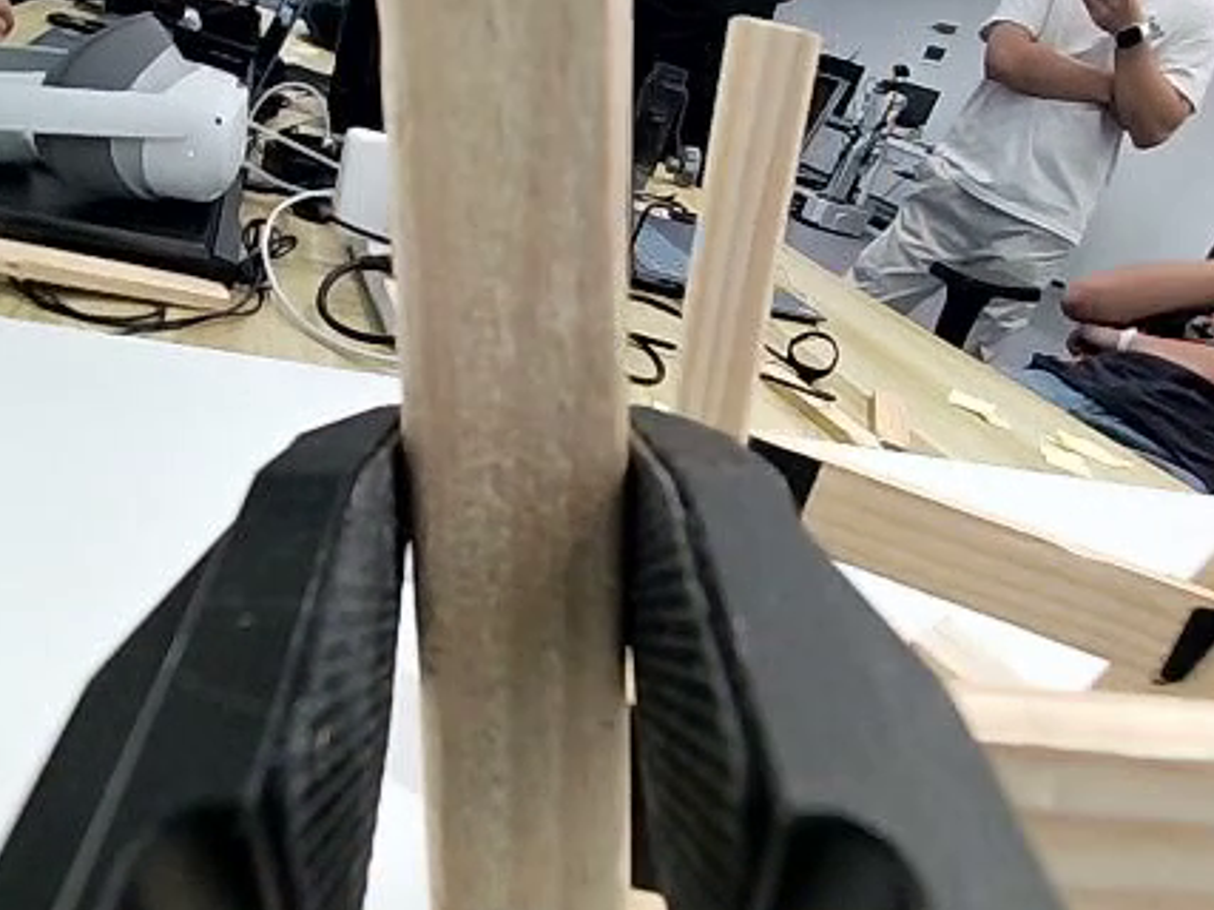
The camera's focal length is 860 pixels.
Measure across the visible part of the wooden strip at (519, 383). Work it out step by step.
Actual size ~ 2.1 cm
Opposite edges: (405, 387), (621, 380)
Size in the image = sqrt((621 - 405)**2 + (387 - 380)**2) = 216 px
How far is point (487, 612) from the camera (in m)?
0.087
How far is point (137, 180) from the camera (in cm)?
54.5
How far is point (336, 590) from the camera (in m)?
0.068
